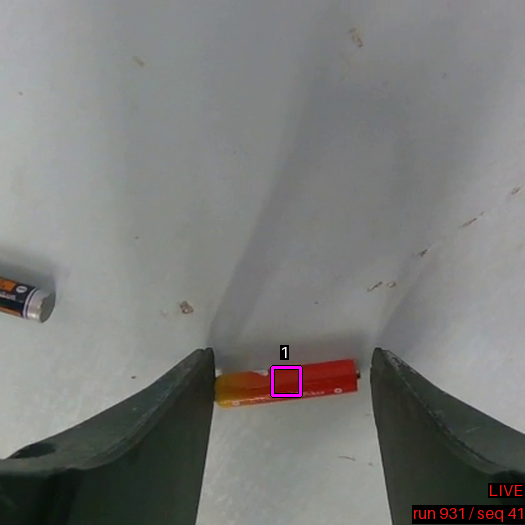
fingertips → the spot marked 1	0.7 cm
